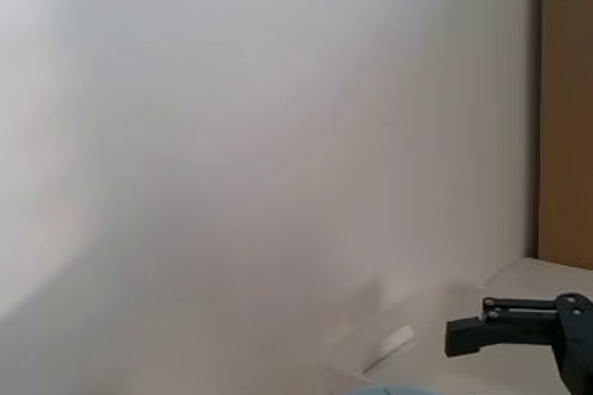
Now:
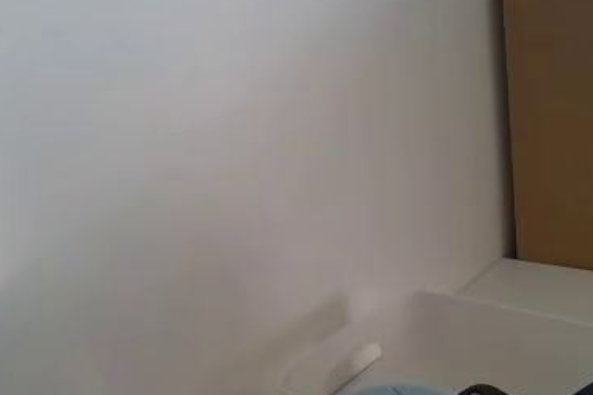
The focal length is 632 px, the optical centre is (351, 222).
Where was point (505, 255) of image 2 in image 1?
[526, 254]
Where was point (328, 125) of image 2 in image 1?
[375, 119]
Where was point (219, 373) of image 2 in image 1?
[264, 343]
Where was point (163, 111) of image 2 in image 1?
[233, 96]
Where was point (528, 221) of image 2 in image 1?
[550, 222]
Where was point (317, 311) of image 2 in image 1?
[353, 293]
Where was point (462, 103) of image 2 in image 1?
[497, 105]
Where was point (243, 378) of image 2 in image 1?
[284, 350]
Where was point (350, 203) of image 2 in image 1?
[390, 194]
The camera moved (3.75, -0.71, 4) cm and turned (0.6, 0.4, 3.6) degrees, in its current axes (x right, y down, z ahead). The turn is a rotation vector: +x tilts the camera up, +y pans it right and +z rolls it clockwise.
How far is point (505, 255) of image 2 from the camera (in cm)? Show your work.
Match in image 1: (526, 254)
Lens distortion: small
Without the rotation = (526, 254) rotated by (-0.6, -0.4, -3.6) degrees = (523, 250)
Parallax in x = 523 − 505 = 18 px
Pixels from centre = 523 − 351 = 172 px
Depth = (focal length × move right − pixels from centre × move ahead) / parallax = (632 × 3.75 − 172 × 4) / 18 = (2370 − 688) / 18 = 1682 / 18 = 93.4 cm
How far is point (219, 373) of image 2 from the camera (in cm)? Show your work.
Match in image 1: (264, 343)
Lens distortion: small
Without the rotation = (264, 343) rotated by (-0.6, -0.4, -3.6) degrees = (267, 355)
Parallax in x = 267 − 219 = 48 px
Pixels from centre = 267 − 351 = -84 px
Depth = (focal length × move right − pixels from centre × move ahead) / parallax = (632 × 3.75 − (-84) × 4) / 48 = (2370 − (-336)) / 48 = 2706 / 48 = 56.4 cm
